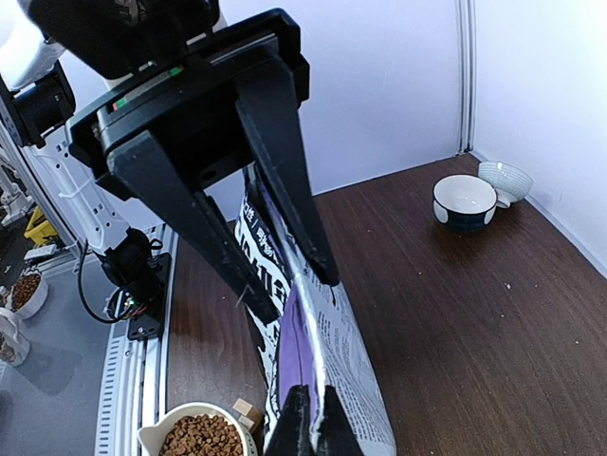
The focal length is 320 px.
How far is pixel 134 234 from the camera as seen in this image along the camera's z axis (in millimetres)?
458

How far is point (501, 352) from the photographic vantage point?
1.125 feet

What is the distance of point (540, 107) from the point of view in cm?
46.4

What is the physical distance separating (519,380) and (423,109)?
1.906ft

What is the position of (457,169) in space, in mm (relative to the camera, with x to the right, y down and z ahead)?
(331, -124, 655)

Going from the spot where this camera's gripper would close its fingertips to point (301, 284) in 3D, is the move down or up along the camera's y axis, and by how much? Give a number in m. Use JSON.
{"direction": "up", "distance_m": 0.034}

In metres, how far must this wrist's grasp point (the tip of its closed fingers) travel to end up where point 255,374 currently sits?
0.345

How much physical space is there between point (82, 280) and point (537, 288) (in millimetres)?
891

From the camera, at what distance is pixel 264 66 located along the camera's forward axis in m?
0.101

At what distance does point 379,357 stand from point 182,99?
0.380 metres

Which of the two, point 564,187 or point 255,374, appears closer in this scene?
point 255,374

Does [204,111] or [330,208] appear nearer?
[204,111]

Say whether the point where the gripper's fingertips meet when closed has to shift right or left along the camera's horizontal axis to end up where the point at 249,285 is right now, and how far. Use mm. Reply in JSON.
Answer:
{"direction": "left", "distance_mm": 21}

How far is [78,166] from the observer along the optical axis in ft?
1.152

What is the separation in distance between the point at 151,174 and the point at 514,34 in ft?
2.177

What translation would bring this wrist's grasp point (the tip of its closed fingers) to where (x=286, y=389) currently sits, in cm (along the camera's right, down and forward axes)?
(-1.0, 1.3, 2.9)

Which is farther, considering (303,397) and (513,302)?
(513,302)

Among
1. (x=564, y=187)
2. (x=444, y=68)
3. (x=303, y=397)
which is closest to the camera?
(x=303, y=397)

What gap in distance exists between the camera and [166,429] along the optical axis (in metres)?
0.308

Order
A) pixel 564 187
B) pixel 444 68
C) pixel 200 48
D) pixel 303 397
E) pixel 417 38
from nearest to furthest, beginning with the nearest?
pixel 303 397 → pixel 200 48 → pixel 564 187 → pixel 417 38 → pixel 444 68

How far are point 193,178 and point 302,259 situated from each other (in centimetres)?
6.3

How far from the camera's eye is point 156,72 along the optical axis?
0.334 feet

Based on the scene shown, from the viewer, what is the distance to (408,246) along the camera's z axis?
0.518 meters

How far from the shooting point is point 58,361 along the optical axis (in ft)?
1.459

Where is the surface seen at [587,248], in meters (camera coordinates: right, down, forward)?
(0.501, 0.041, 0.425)

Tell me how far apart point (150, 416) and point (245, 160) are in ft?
1.353

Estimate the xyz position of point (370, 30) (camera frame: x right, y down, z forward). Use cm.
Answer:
(12.2, -38.1, 54.5)
